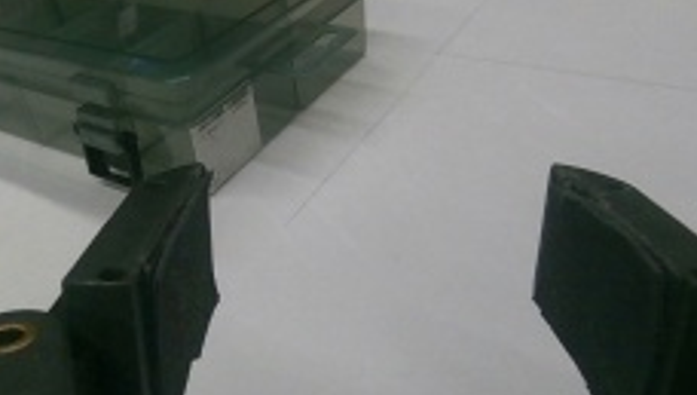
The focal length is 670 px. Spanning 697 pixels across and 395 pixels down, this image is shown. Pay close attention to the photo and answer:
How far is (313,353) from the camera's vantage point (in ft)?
0.602

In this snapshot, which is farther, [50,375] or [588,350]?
[588,350]

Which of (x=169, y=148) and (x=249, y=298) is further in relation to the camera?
(x=169, y=148)

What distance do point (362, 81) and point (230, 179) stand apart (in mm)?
87

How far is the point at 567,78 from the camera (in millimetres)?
289

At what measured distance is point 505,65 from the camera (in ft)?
1.000

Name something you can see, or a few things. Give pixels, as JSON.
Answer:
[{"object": "box", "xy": [126, 44]}]

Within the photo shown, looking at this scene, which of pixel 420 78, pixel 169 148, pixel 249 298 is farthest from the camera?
pixel 420 78

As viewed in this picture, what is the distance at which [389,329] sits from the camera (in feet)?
0.616

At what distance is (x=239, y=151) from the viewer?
0.834 ft

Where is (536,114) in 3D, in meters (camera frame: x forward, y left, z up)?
(0.270, -0.075, 0.033)

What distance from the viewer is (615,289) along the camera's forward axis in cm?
8.3

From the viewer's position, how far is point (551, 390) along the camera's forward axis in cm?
16.7

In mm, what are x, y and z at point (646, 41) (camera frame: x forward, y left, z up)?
(307, -135, 71)

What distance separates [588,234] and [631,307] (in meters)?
0.013

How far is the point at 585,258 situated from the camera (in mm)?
90
